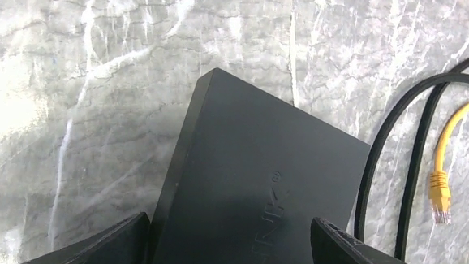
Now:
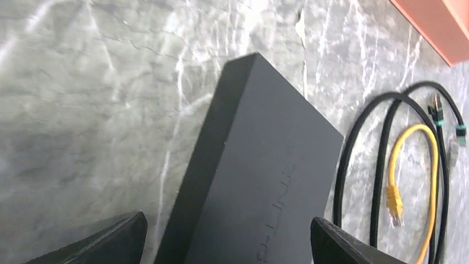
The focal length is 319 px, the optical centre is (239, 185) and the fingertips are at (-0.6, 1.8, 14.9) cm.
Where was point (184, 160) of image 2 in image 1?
[95, 133]
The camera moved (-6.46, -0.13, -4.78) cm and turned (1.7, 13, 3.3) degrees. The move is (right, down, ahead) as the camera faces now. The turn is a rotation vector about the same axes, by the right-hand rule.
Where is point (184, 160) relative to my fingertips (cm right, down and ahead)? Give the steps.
Match in image 1: (95, 133)
Lens distortion: small
With the camera's turn undone = (95, 133) rotated by (-1.7, -13, -3.3) degrees = (-6, 148)
Disparity in x = -6 − 184 = -190 px
Pixels from centre = -6 − 239 = -245 px
Depth = (focal length × move right − pixels from centre × move ahead) ÷ disparity = (319 × (-6.46) − (-245) × (-4.78)) ÷ (-190) = (-2060.74 − 1171.1) ÷ (-190) = -3231.84 ÷ (-190) = 17.0 cm
Right of the camera = (x − centre x) × depth ÷ focal length = (184 − 239) × 17.0 ÷ 319 = -2.9 cm
Down from the camera = (y − centre y) × depth ÷ focal length = (160 − 185) × 17.0 ÷ 319 = -1.3 cm
From the fingertips = (right, down, depth) − fingertips = (-2.9, -1.3, 17.0) − (-0.6, 1.8, 14.9) = (-2.3, -3.1, 2.1) cm
Between the fingers? no
